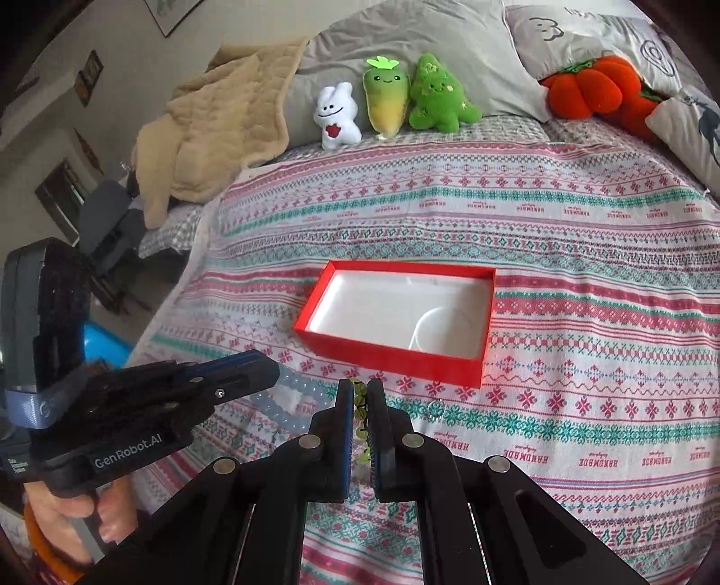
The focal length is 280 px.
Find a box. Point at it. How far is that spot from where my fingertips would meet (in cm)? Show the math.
Where the fingertips would meet: at (363, 393), depth ≈ 12.9 cm
Box: at (418, 319), depth ≈ 24.5 cm
Ahead = object depth − fingertip depth = 24.5 − 12.9 = 11.6 cm
Right of the fingertips ≈ 5.0 cm
Down from the fingertips ≈ -3.4 cm
Distance = √(ahead² + right² + down²) = √(11.6² + 5.0² + (-3.4)²) = 13.1 cm
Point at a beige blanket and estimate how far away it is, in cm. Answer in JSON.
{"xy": [221, 124], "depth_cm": 70.0}
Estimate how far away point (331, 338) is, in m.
0.243
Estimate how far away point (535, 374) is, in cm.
20.7
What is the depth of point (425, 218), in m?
0.357
